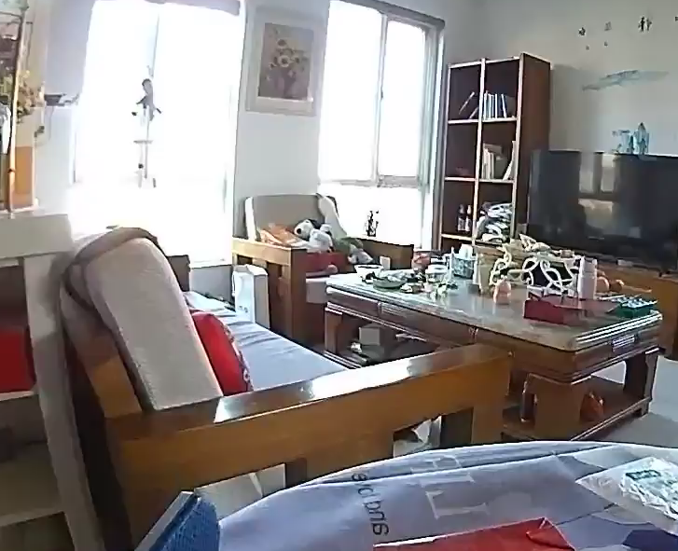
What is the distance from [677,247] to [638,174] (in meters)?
0.55

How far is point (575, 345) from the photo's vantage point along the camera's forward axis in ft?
5.78

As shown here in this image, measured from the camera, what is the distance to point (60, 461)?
3.127 feet

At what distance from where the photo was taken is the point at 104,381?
2.819 ft

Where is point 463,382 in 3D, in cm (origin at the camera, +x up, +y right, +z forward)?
(-22.1, 25.6, 115.6)

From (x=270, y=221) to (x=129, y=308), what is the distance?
285.9 centimetres

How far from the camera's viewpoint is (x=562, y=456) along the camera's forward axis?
0.39 metres

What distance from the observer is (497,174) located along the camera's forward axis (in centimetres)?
428.3

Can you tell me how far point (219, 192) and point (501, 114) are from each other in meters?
2.19

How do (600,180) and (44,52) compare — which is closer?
(44,52)

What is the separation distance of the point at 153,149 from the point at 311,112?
1150mm

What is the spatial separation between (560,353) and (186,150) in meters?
2.57

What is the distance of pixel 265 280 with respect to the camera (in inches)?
126.60

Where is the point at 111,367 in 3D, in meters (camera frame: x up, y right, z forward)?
(-0.136, -0.367, 0.864)

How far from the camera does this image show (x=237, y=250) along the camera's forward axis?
3.51 metres

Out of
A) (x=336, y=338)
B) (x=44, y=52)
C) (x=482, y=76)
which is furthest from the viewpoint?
(x=482, y=76)

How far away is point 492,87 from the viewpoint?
4268mm

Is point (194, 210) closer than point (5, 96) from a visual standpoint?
No

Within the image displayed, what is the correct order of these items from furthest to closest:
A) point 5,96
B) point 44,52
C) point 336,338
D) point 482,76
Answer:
point 482,76 → point 336,338 → point 44,52 → point 5,96

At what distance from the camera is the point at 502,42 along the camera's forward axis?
4.55 metres

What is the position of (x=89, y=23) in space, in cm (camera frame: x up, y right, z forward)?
(130.3, -132.9, 259.2)

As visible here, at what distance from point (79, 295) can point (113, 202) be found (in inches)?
99.48
